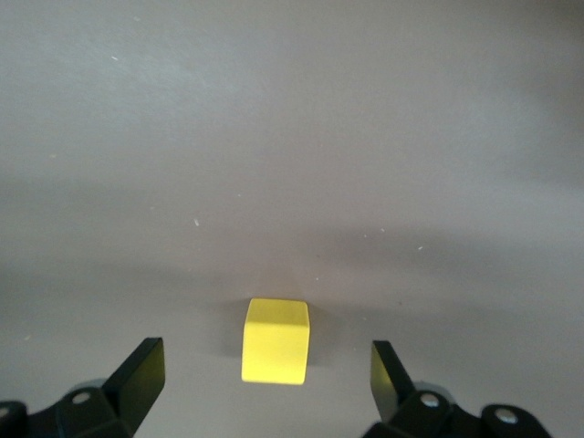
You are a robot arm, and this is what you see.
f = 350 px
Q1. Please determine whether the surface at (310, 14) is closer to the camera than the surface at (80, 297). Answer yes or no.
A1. yes

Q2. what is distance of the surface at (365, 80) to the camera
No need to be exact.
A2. 27 centimeters

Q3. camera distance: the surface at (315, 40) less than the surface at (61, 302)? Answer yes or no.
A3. yes

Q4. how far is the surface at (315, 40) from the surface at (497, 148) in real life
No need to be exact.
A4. 17 centimeters

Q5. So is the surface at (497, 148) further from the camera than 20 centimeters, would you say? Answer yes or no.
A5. yes

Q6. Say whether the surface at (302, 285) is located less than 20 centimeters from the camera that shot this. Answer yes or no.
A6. no

